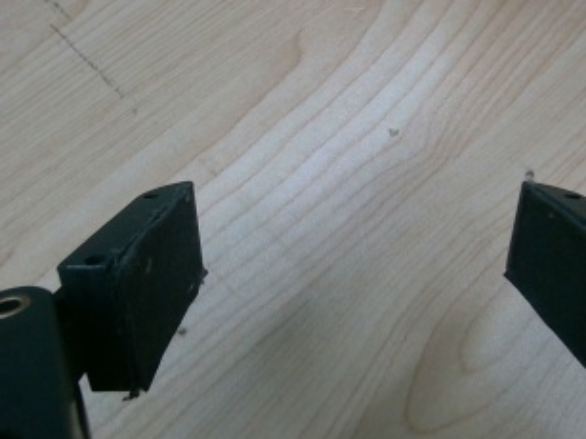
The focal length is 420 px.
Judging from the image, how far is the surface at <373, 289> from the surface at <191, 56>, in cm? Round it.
13 cm
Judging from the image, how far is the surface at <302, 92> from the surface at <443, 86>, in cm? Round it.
5 cm
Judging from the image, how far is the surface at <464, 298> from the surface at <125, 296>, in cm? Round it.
10 cm
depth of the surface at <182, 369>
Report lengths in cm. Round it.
13 cm
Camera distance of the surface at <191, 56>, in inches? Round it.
7 in
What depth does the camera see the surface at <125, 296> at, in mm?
71 mm
